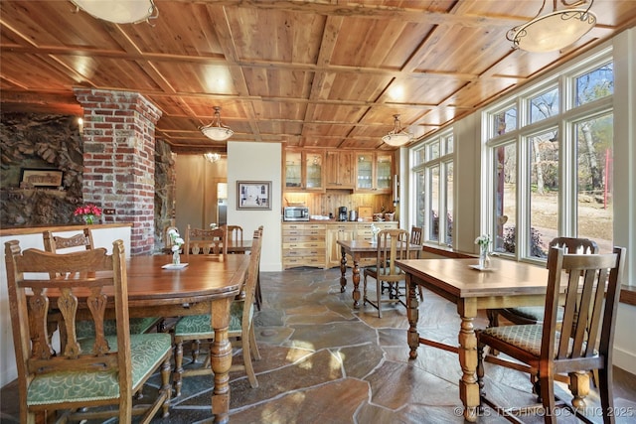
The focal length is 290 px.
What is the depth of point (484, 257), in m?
2.082
